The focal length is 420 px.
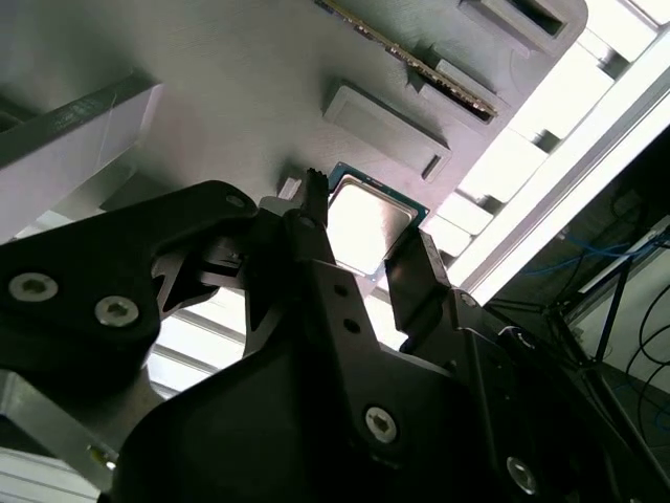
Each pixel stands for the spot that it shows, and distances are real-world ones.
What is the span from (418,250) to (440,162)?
6.0 cm

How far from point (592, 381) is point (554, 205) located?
38.84 inches

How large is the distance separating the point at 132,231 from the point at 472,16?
15.3cm

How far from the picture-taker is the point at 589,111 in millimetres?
191

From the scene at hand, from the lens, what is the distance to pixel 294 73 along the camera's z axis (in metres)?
0.178

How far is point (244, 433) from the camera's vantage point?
0.201 feet

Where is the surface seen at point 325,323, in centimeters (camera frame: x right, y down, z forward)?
(-0.2, 1.4, 8.0)

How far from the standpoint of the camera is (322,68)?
0.578ft

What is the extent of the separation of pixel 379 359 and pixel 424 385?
0.52 inches

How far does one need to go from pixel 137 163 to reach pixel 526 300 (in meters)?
1.350

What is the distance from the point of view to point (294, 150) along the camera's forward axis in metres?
0.196

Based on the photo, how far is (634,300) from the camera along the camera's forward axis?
1.152 m

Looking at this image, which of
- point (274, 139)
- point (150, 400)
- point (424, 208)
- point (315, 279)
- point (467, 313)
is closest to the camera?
point (150, 400)

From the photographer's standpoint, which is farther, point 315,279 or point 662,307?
point 662,307

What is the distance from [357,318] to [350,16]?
4.73 inches

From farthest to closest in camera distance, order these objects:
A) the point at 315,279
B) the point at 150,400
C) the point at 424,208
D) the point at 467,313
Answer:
the point at 424,208, the point at 467,313, the point at 315,279, the point at 150,400

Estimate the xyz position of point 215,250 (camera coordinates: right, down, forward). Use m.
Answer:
(-0.031, 0.001, 0.109)

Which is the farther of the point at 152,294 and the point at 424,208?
the point at 424,208

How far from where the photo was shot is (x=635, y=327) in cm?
121.2

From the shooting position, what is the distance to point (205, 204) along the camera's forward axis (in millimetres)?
104

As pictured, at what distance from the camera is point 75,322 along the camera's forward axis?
0.063m

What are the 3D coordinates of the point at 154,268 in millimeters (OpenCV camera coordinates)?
(-37, 4, 86)

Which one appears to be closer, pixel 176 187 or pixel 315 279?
pixel 315 279
